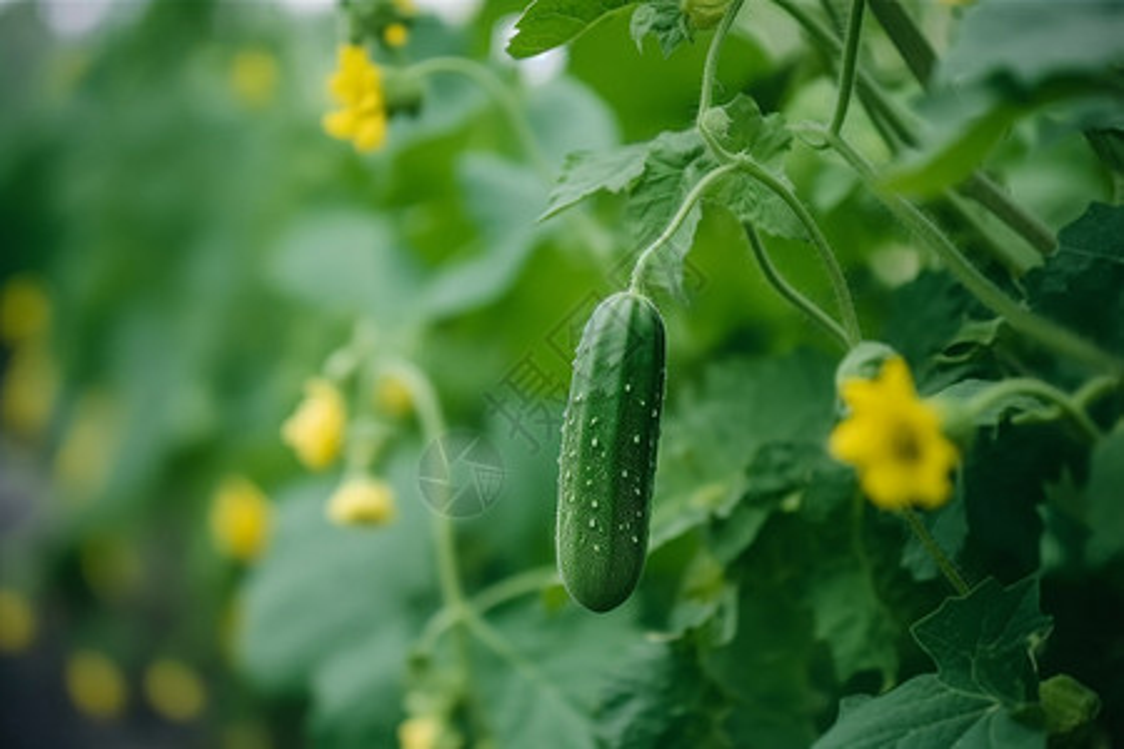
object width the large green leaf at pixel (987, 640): 0.044 m.
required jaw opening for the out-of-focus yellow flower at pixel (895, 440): 0.044 m.
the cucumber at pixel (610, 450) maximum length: 0.113 m.
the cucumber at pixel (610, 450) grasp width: 0.033 m.
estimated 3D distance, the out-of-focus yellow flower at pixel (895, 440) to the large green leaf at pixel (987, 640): 0.130 m.
